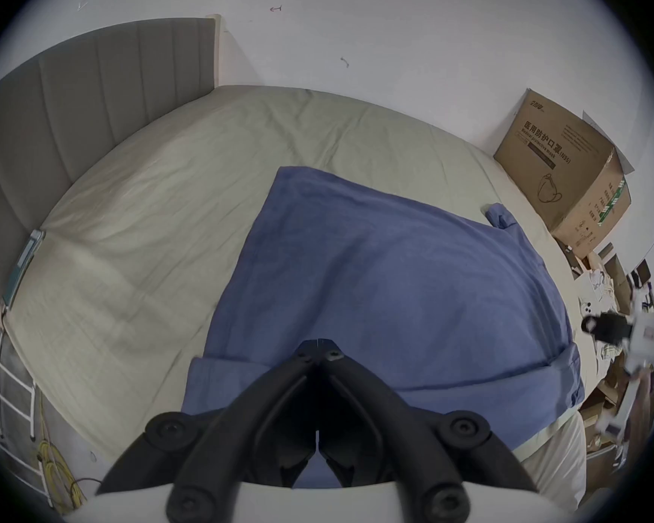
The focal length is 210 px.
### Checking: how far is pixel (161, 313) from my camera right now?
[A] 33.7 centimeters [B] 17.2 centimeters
[B] 17.2 centimeters

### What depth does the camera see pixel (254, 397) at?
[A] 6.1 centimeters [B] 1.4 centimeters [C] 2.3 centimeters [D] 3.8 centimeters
[A] 6.1 centimeters

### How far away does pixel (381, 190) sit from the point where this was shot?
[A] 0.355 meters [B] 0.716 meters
[A] 0.355 meters

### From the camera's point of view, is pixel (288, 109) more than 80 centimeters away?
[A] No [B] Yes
[A] No

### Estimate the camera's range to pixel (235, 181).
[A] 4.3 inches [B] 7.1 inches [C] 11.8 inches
[C] 11.8 inches

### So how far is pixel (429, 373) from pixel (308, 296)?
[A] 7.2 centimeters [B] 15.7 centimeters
[B] 15.7 centimeters

